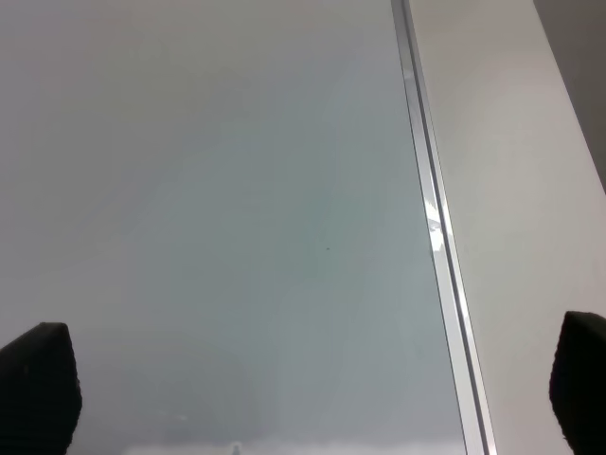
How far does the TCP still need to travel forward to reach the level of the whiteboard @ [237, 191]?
Approx. 13.5 inches.
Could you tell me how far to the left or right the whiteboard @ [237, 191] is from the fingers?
1.8 inches left.
